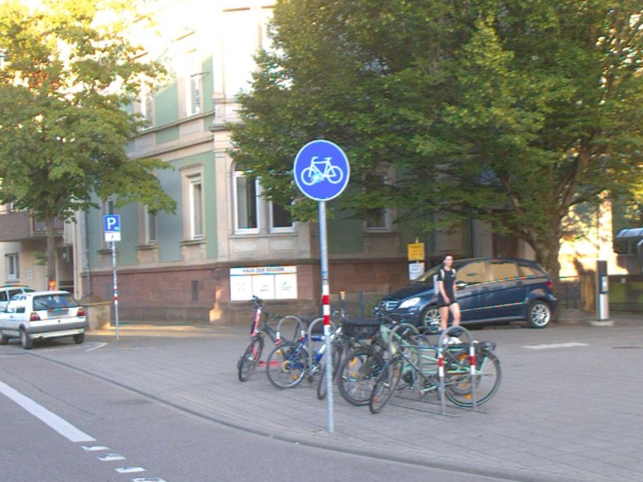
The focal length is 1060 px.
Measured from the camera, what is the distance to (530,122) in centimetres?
2285

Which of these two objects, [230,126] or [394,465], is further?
[230,126]

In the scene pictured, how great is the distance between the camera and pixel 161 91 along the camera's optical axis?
122ft

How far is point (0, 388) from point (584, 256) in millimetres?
27263

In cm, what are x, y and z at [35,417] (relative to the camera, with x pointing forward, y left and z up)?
(1339, 366, -214)

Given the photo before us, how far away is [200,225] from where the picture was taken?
118 feet

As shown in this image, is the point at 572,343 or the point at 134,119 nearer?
the point at 572,343

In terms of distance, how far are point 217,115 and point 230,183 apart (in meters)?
1.99

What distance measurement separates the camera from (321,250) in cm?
3307

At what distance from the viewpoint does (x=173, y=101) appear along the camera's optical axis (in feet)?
119

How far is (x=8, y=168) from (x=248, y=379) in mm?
16738

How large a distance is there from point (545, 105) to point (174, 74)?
1625cm

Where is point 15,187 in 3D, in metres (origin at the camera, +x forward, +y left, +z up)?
(30.90, 8.95, 1.51)

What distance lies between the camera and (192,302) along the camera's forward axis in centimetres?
3538

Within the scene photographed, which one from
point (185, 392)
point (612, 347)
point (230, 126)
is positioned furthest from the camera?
point (230, 126)

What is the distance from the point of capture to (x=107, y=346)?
27.3 m

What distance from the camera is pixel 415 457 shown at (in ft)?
31.4

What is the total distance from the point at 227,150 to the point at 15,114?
6630mm

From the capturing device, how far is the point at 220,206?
32.1 meters

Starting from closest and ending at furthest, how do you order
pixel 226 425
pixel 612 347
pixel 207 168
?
pixel 226 425, pixel 612 347, pixel 207 168

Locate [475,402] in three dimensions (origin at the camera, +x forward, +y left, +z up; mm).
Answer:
(12414, -1791, -1795)

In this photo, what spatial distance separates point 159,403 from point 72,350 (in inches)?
511

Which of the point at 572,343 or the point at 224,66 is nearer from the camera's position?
the point at 572,343
